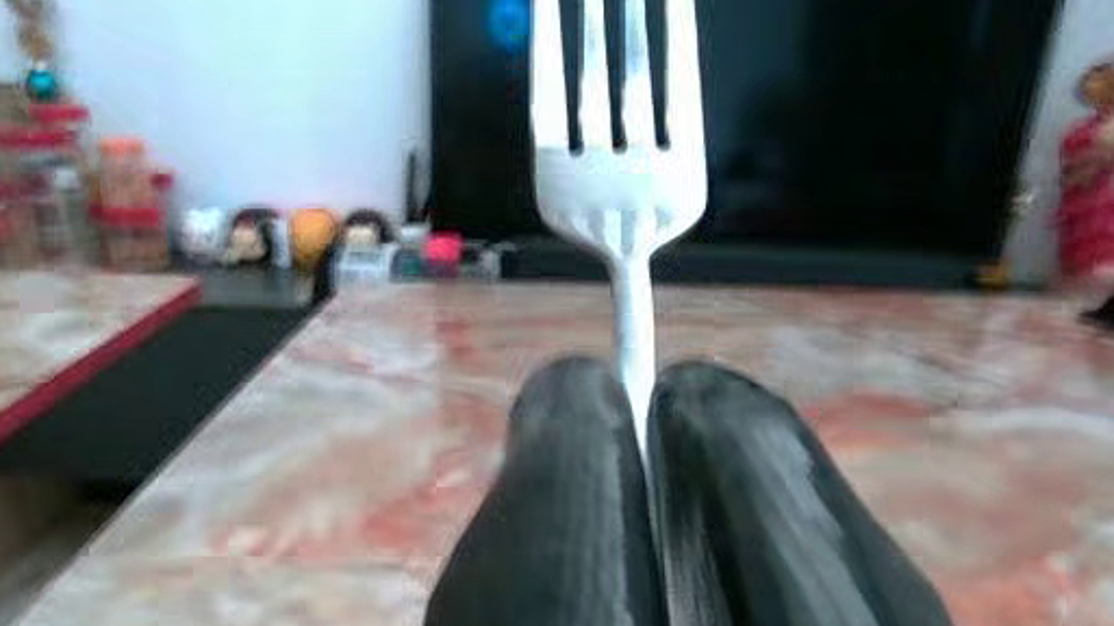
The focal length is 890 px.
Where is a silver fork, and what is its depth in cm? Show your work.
Location: (624, 203)
Endpoints: (537, 191), (704, 182)
Apparent span = sqrt((704 - 537)^2 + (191 - 182)^2) = 167 px
Physical span ≈ 2.3 cm
Distance = focal length * physical span / apparent span = 890 * 2.3 / 167 = 12.3 cm
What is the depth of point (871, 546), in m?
0.067
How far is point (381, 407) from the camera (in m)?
0.590
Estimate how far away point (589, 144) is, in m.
0.123
